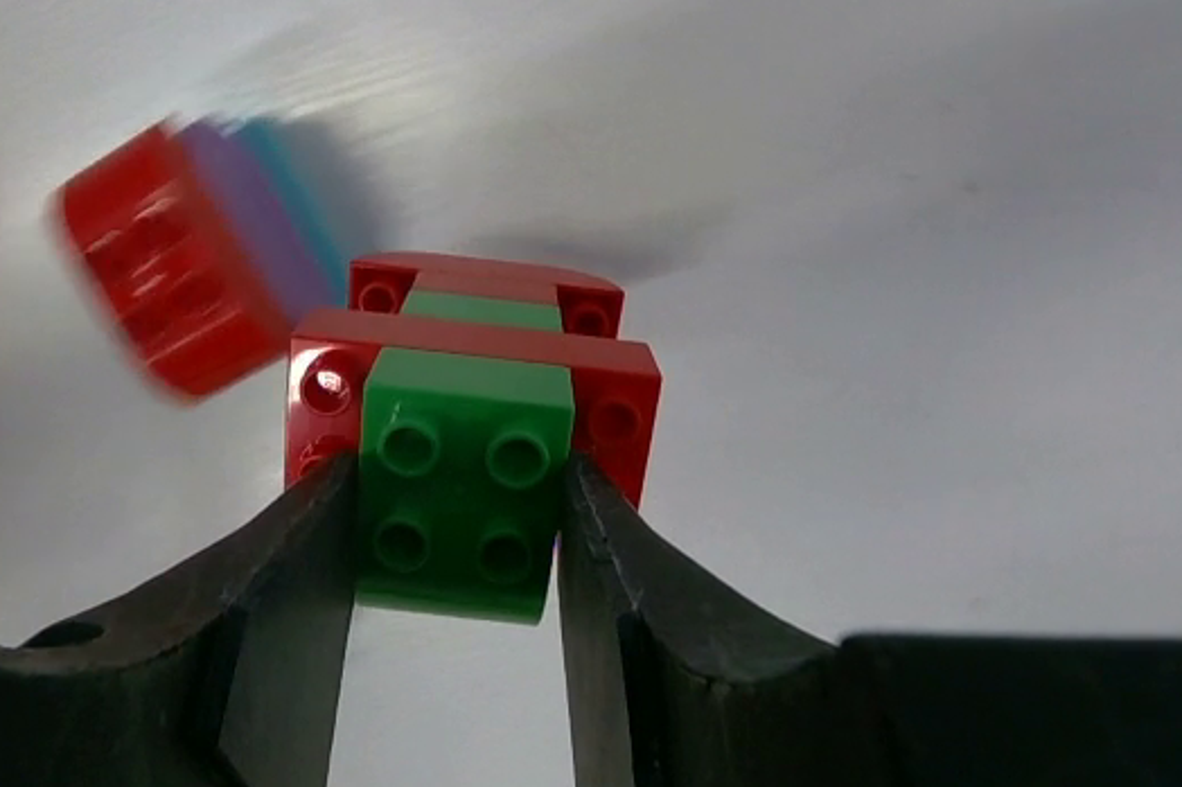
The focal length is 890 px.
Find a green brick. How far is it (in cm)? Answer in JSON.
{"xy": [463, 434], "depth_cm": 13.5}
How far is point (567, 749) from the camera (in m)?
0.31
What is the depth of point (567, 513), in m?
0.12
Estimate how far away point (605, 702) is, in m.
0.08
